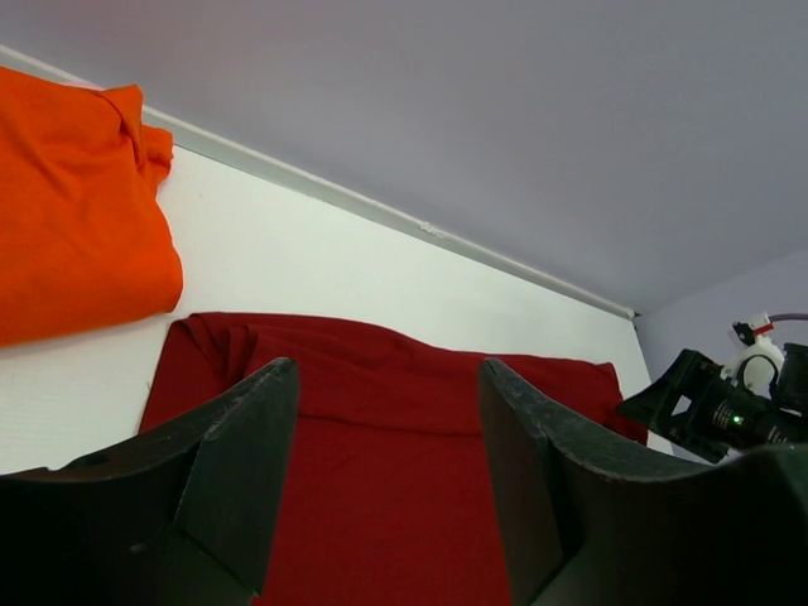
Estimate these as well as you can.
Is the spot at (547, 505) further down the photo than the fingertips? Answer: Yes.
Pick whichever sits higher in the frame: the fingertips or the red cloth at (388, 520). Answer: The fingertips.
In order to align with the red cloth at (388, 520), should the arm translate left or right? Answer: Left.
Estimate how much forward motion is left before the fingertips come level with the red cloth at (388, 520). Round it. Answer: 2 inches.
